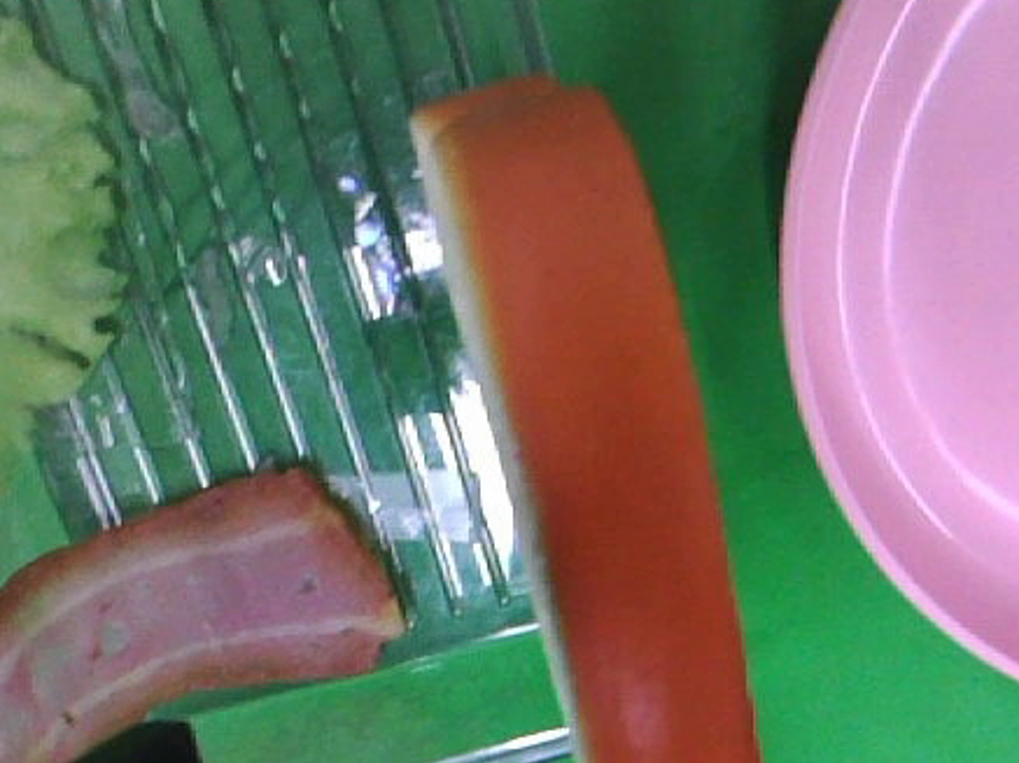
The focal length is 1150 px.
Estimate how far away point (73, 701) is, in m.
0.24
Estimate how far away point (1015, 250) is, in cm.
24.3
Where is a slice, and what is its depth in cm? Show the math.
Location: (556, 257)
Edges: (514, 495), (708, 444)
Size in pixels = sqrt((708 - 514)^2 + (495 - 444)^2) = 201 px
Actual size: about 2.1 cm
Distance = focal length * actual size / size in pixels = 1150 * 2.1 / 201 = 12.0 cm
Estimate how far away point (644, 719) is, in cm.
12.5
